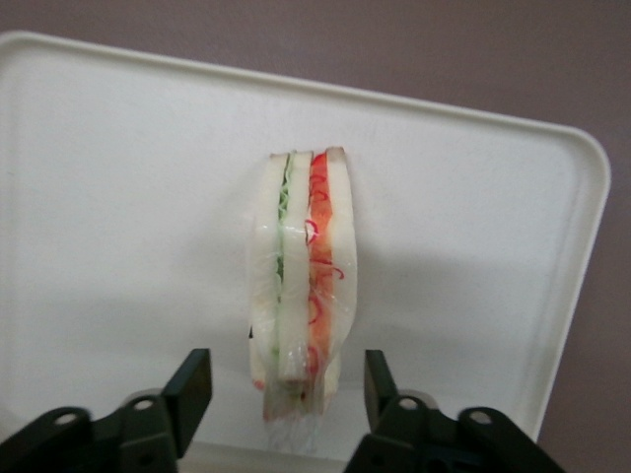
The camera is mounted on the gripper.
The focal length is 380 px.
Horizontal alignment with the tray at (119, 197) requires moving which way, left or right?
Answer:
Left
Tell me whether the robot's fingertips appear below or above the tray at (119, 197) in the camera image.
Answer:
Below
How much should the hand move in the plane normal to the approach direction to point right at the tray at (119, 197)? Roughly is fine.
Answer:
Left 11 centimeters, up 7 centimeters
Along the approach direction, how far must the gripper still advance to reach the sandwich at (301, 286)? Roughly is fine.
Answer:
2 centimeters
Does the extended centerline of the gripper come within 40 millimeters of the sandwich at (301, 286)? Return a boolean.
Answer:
True
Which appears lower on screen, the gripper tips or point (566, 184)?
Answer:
The gripper tips
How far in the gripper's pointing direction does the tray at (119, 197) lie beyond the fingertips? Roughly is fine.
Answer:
9 centimeters
